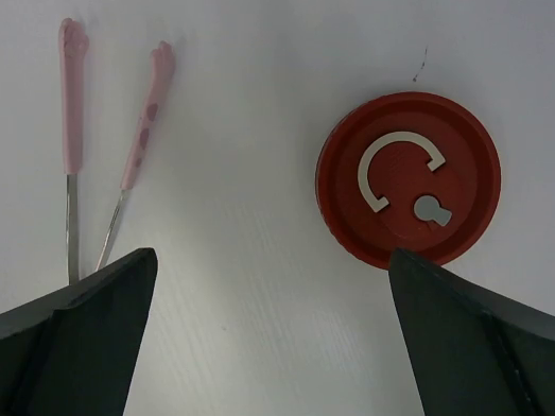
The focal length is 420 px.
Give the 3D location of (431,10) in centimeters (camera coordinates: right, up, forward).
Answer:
(9.9, 12.7, 26.4)

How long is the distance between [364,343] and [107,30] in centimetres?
27.8

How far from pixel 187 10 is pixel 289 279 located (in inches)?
7.60

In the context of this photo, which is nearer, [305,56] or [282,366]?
[305,56]

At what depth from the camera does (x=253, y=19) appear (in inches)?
10.58

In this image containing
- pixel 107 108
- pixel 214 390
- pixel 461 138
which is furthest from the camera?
pixel 214 390

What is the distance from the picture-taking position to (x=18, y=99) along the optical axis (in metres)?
0.278

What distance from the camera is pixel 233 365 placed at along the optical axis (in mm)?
302

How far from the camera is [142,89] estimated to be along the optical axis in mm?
278

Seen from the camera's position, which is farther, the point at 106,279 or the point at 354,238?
the point at 354,238

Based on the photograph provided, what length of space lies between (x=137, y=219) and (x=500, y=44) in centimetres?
26.8

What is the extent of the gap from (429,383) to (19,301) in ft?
0.981

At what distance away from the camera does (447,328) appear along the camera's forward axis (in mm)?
102

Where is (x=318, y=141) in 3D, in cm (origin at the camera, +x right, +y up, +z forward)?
(2.8, 4.4, 27.8)

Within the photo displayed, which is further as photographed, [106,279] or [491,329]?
[106,279]

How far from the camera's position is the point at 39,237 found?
0.967 ft

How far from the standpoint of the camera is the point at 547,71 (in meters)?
0.266

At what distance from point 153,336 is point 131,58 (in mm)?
195

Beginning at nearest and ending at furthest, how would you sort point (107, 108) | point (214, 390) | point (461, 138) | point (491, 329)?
point (491, 329)
point (461, 138)
point (107, 108)
point (214, 390)

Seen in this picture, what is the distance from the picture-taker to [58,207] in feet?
0.955

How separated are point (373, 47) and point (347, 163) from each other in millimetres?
78

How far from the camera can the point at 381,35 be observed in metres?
0.267

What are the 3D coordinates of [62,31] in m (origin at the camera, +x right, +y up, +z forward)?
(-0.140, 0.115, 0.267)
